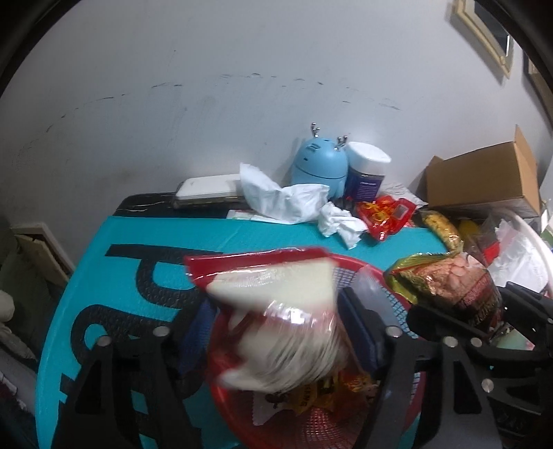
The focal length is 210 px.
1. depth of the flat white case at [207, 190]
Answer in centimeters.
30.9
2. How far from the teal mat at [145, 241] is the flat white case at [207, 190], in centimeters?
12.2
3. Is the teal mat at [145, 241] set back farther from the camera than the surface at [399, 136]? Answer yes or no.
no
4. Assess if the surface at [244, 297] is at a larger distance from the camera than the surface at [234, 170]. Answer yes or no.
no
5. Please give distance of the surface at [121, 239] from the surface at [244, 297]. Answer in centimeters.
25.1
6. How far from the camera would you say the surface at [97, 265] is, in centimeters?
20.9
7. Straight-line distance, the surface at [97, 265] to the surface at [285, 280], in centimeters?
26.4
